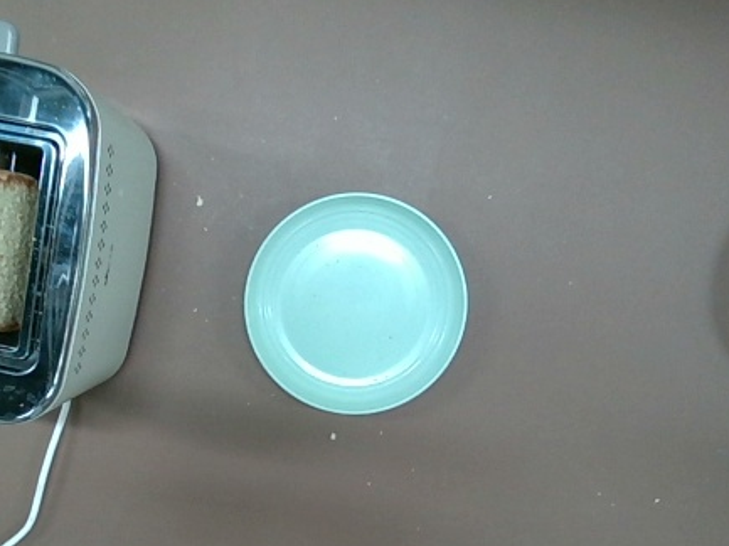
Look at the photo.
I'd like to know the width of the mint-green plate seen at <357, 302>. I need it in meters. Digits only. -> 0.200
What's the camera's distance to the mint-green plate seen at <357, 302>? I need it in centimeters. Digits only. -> 60.1
